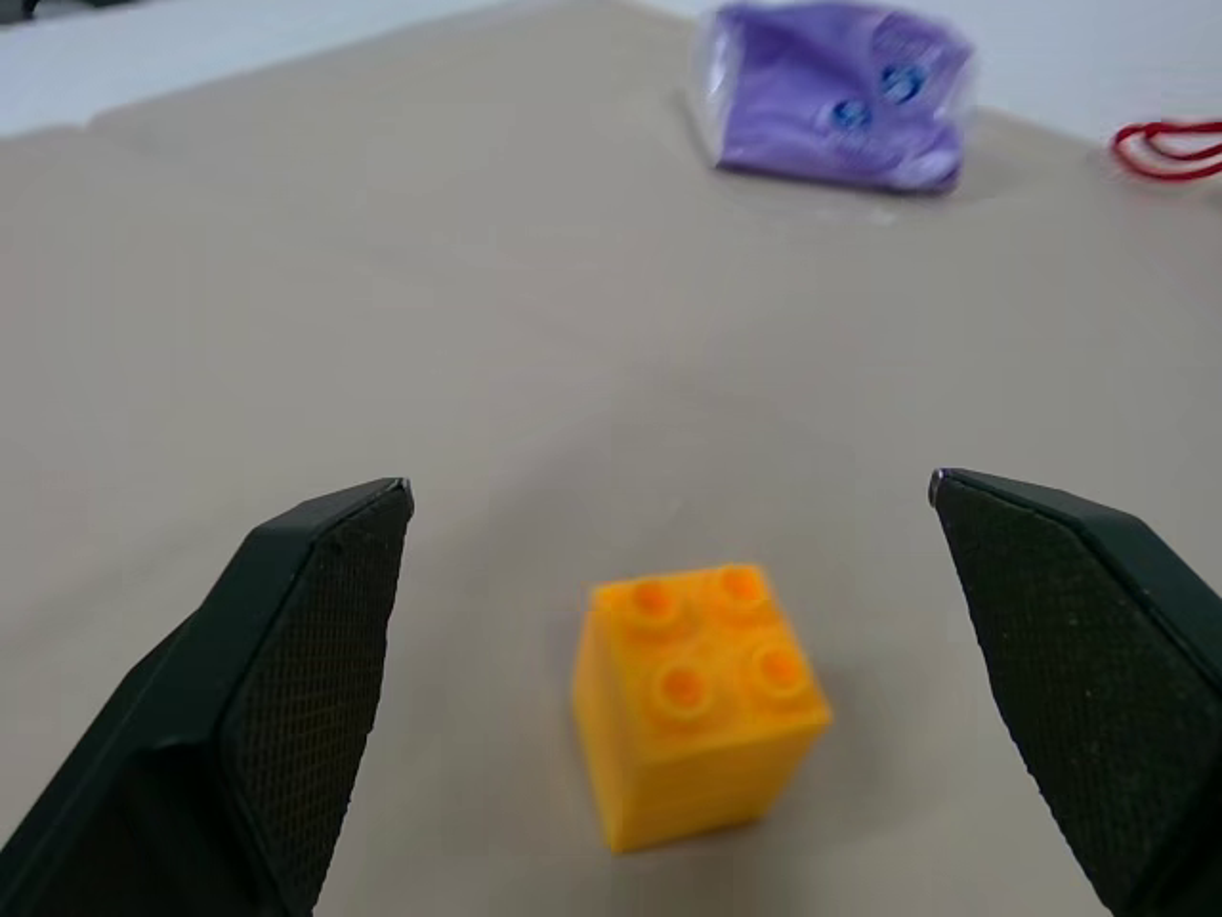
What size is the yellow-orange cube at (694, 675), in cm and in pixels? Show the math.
Physical span ≈ 4.6 cm
Opposite edges: (670, 576), (730, 823)
Apparent span = √((730 − 670)² + (823 − 576)²) = 254 px
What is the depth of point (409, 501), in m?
0.103
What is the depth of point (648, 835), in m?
0.131
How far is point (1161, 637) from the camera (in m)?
0.063
